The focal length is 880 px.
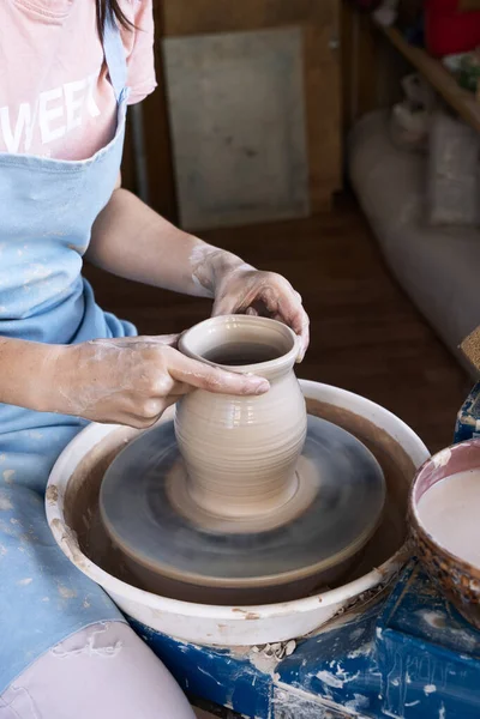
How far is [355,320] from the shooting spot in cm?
310

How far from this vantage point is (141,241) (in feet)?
4.80

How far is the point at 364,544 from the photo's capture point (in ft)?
3.54

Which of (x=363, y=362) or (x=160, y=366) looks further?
(x=363, y=362)

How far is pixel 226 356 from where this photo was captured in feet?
3.83

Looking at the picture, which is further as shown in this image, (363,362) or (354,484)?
(363,362)

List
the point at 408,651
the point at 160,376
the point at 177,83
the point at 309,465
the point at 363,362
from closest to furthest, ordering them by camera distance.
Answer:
the point at 408,651 → the point at 160,376 → the point at 309,465 → the point at 363,362 → the point at 177,83

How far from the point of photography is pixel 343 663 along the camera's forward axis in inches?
36.0

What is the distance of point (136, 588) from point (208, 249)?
61 centimetres

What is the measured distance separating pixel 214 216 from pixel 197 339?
2.76 metres

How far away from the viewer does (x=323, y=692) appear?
0.94 meters

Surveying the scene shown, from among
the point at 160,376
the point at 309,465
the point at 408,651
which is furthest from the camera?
the point at 309,465

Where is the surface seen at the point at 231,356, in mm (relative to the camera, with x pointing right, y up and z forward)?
(-12, 4, 1169)

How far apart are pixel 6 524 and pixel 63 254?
0.41 meters

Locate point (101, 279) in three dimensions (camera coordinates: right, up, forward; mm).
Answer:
(-543, 313, 3453)

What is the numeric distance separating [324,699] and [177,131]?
303cm

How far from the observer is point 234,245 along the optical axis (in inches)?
144

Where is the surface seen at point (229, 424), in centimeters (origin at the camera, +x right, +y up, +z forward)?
(-1, -8, 105)

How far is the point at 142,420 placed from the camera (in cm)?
106

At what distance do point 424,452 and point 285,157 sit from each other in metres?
2.81

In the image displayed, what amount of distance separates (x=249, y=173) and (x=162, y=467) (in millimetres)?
2739

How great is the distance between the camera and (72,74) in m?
1.23

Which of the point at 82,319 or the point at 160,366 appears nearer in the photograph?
the point at 160,366
